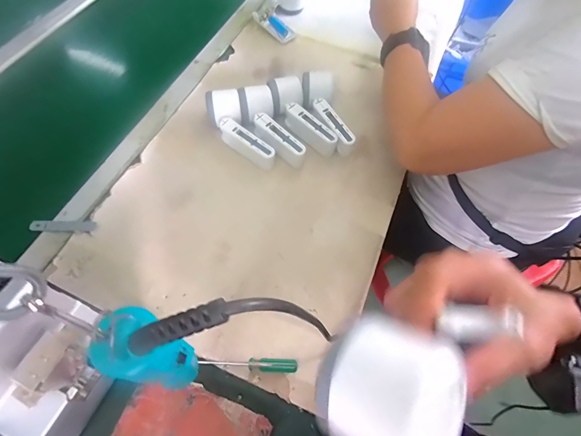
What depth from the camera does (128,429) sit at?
0.328 meters

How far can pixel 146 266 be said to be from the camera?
44.8 centimetres

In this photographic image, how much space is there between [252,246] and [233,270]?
4.2 centimetres

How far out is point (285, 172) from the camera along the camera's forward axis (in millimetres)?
528

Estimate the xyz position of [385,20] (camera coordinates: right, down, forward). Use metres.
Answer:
(0.150, -0.310, 0.521)

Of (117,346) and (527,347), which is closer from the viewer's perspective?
(117,346)

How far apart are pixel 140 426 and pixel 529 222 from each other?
0.604 m

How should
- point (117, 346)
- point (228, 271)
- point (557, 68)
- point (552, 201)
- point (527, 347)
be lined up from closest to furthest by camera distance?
point (117, 346), point (527, 347), point (557, 68), point (228, 271), point (552, 201)

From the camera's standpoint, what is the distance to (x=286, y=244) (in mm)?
469

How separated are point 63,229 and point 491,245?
2.249ft

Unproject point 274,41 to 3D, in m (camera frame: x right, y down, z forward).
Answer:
(-0.033, -0.356, 0.666)

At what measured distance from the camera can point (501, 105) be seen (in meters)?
0.369

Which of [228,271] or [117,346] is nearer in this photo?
[117,346]

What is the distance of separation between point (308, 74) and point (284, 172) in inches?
6.95

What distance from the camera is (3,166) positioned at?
651mm

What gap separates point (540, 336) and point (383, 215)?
1.010ft

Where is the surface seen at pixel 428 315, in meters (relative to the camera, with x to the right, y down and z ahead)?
(0.078, 0.055, 0.188)

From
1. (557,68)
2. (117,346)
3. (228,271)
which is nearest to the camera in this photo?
(117,346)

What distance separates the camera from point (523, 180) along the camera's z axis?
1.615 feet

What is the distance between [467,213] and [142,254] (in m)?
0.545

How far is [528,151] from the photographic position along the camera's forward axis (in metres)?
0.386

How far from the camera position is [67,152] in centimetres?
75.5
